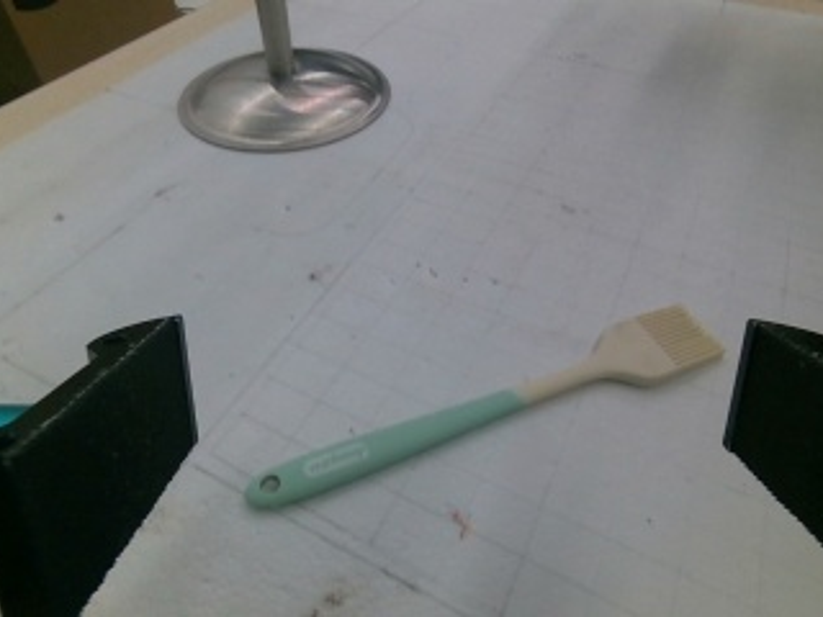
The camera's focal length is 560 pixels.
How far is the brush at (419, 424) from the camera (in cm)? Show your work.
Physical span ≈ 20.0 cm
Endpoints: (256, 479), (704, 330)
Span in the image = √((704 - 256)² + (479 - 330)²) = 472 px
Distance from the camera = focal length × physical span / span in the image = 560 × 20.0 / 472 = 23.7 cm
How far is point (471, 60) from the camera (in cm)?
43.6
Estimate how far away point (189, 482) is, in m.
0.204
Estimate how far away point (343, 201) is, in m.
0.317
